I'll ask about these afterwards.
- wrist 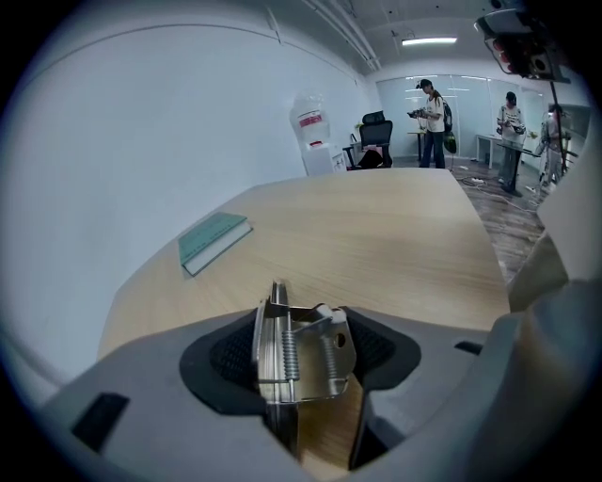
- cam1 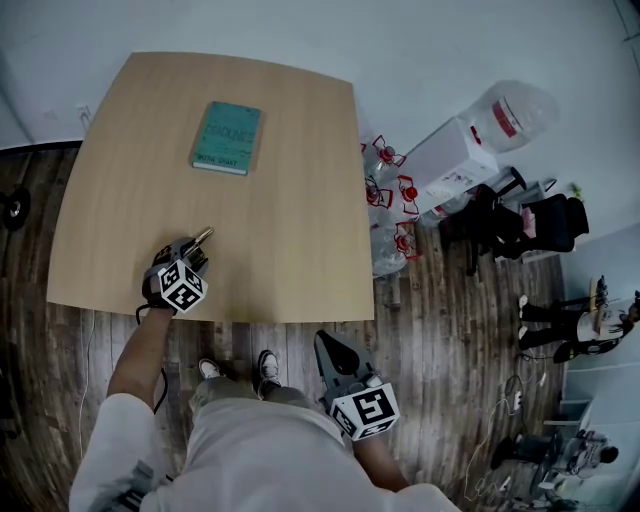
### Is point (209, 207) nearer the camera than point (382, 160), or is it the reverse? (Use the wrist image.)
Point (209, 207).

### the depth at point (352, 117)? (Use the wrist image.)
210.2 cm.

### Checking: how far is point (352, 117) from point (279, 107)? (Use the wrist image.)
197.1 cm.

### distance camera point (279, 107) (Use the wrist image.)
96.2 cm.

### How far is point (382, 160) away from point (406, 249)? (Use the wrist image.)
201.8 cm.

